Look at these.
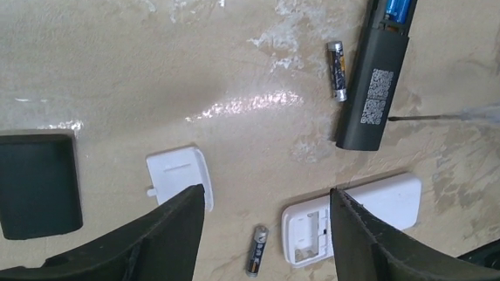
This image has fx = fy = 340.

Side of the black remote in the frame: right.
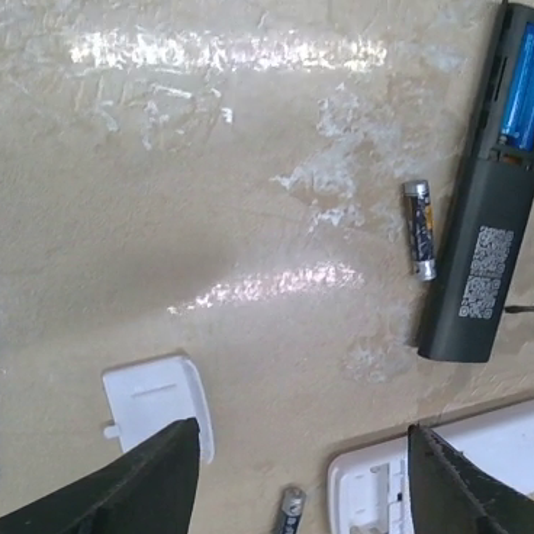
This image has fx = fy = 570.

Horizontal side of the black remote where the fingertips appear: left
